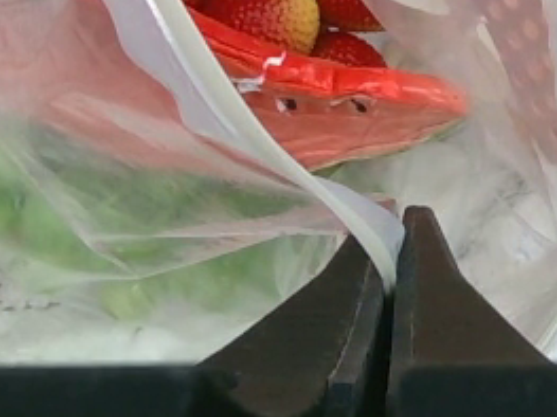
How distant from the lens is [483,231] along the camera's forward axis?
35.8 cm

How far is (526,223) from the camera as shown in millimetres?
361

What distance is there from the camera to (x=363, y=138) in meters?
0.219

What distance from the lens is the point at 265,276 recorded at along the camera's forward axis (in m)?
0.333

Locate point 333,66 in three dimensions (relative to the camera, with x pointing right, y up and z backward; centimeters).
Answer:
(1.4, 3.5, -20.4)

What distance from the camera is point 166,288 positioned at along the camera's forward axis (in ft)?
1.072

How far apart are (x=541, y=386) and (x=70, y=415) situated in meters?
0.018

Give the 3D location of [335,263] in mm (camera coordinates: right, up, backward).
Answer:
(8, -7, -115)

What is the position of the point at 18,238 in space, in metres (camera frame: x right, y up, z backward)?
(-0.088, -0.009, -0.311)

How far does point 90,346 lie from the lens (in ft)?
1.072

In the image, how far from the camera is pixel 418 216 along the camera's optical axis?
137 mm

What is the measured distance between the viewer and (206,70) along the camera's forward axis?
0.106 meters

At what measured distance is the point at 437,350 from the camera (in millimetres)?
83
